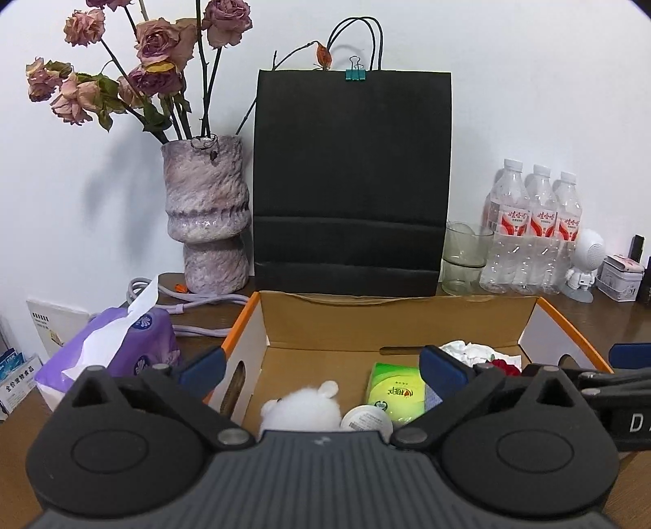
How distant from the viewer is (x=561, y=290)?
466 mm

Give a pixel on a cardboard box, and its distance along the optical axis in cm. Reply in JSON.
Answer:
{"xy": [447, 321], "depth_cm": 31.5}

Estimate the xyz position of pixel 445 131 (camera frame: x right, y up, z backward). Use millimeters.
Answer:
(150, 174, -326)

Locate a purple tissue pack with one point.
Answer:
[125,348]

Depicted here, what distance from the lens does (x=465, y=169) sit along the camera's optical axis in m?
0.45

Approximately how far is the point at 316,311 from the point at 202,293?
0.23m

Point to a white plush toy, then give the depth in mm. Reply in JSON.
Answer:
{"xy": [303, 407], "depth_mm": 202}

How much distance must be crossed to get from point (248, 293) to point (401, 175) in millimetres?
287

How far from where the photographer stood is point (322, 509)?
0.128 feet

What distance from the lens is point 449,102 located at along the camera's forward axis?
30.9 centimetres

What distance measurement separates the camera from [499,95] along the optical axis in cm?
38.9

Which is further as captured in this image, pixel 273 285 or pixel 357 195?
pixel 273 285

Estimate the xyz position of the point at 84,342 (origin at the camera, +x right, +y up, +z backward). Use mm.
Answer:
(-214, -62, -206)

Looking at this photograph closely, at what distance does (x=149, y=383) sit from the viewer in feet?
0.25

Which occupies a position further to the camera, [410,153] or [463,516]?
[410,153]

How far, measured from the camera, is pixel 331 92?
34.2 cm

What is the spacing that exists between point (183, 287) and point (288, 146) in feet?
0.93

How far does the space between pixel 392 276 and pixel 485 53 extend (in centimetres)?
42.0

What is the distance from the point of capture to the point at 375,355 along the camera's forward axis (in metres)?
0.33

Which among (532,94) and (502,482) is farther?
(532,94)

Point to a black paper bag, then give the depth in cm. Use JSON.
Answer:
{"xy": [351, 183], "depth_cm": 37.5}
